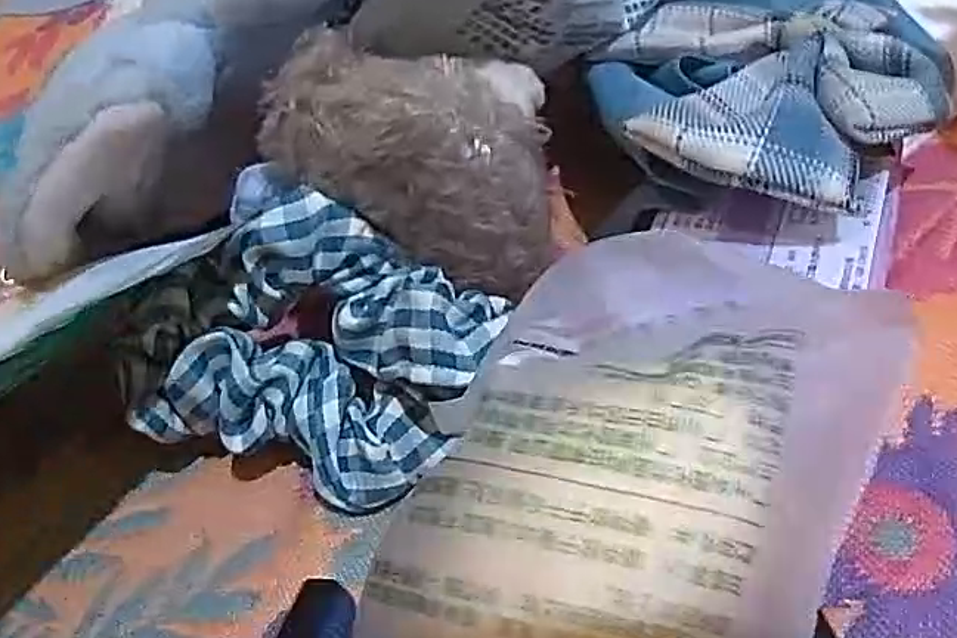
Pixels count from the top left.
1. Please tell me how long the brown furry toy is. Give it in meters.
roughly 0.050 m
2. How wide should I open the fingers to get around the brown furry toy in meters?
roughly 0.031 m
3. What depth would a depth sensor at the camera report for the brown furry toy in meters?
roughly 0.140 m
